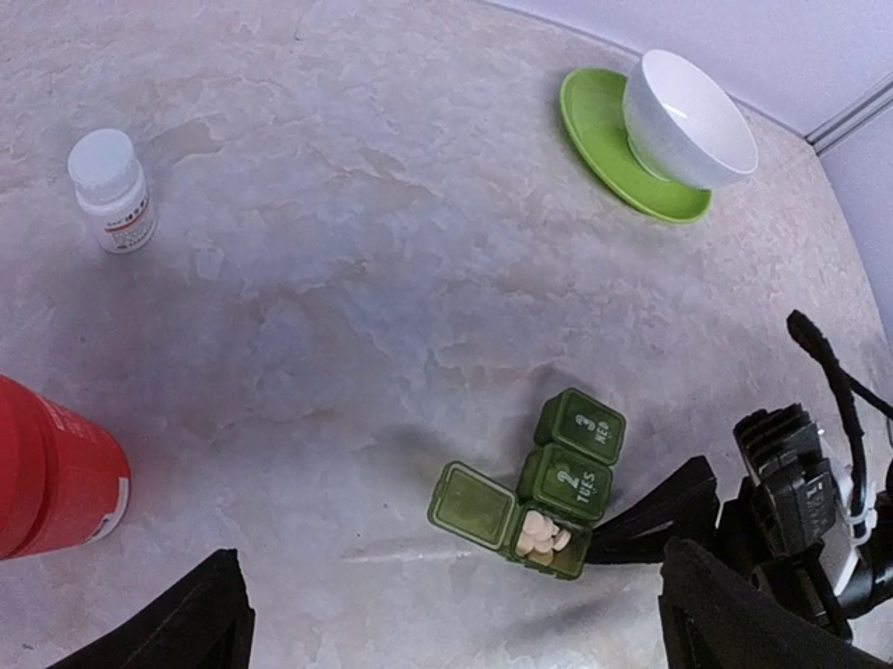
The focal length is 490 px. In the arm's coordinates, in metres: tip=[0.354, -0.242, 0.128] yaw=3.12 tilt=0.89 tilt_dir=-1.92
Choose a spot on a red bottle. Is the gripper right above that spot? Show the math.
Red bottle: pixel (48, 468)
Where the gripper would land: (352, 546)
Offset right in the picture ≈ -0.099 m
Offset up in the picture ≈ 0.018 m
Picture right, in the arm's axes = (cos(yaw), sin(yaw)) = (cos(3.12), sin(3.12)) = (-1.000, 0.022)
Picture up, in the arm's axes = (-sin(yaw), cos(yaw)) = (-0.022, -1.000)
Move = offset right * picture right + offset up * picture up = -0.099 * (-1.000, 0.022) + 0.018 * (-0.022, -1.000) = (0.099, -0.020) m
New position = tip + move = (0.354, -0.242) + (0.099, -0.020) = (0.453, -0.262) m
Distance to move = sqrt(0.099^2 + (-0.020)^2) = 0.101 m
Lined up (within 0.02 m)? 0.101 >= 0.02, so no
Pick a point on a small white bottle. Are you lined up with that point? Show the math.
Small white bottle: pixel (112, 191)
Where the gripper would land: (352, 546)
Offset right in the picture ≈ -0.117 m
Offset up in the picture ≈ 0.127 m
Picture right, in the arm's axes = (cos(yaw), sin(yaw)) = (cos(3.12), sin(3.12)) = (-1.000, 0.022)
Picture up, in the arm's axes = (-sin(yaw), cos(yaw)) = (-0.022, -1.000)
Move = offset right * picture right + offset up * picture up = -0.117 * (-1.000, 0.022) + 0.127 * (-0.022, -1.000) = (0.114, -0.130) m
New position = tip + move = (0.354, -0.242) + (0.114, -0.130) = (0.468, -0.372) m
Distance to move = sqrt(0.114^2 + (-0.130)^2) = 0.173 m
Lined up (within 0.02 m)? 0.173 >= 0.02, so no
